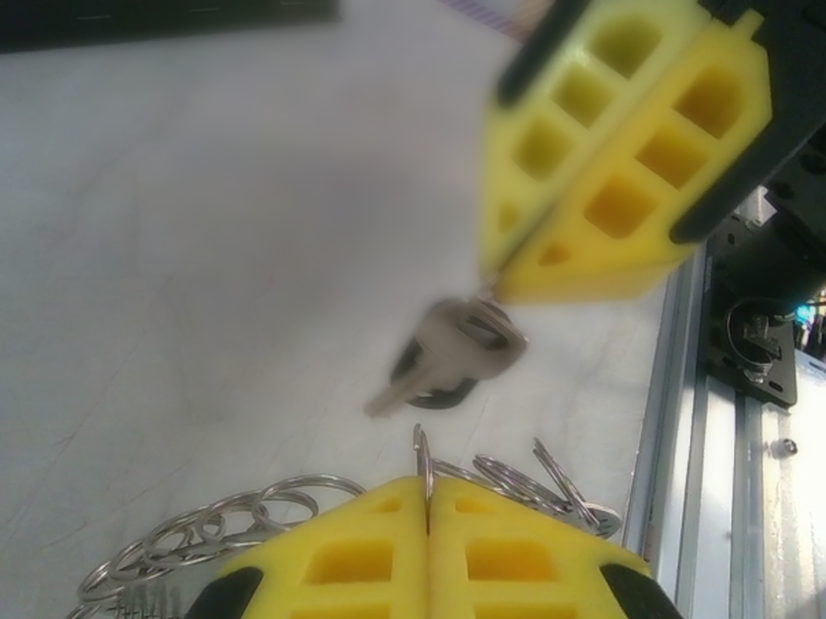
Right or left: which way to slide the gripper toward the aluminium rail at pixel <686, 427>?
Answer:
right
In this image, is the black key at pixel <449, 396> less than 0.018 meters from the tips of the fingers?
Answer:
no
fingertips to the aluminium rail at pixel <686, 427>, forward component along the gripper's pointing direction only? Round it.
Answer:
0.20 meters
